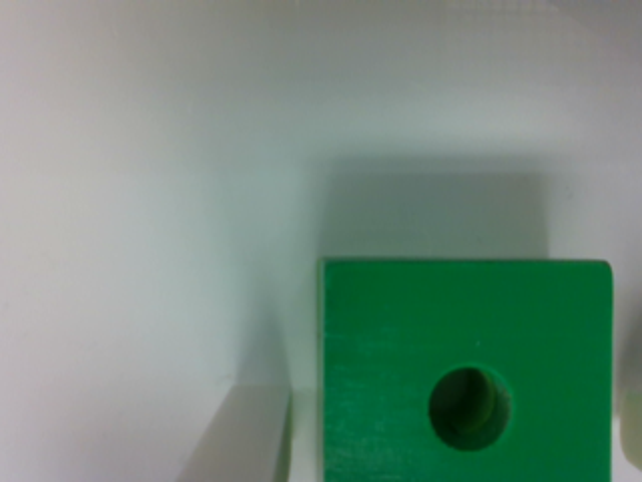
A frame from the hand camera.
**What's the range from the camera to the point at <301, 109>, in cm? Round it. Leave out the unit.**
15

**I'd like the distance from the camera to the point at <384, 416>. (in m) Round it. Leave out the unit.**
0.13

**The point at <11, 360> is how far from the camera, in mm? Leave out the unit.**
149

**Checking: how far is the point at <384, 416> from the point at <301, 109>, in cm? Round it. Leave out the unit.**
8

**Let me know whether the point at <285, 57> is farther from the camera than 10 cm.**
Yep.

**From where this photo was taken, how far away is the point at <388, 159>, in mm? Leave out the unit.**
155

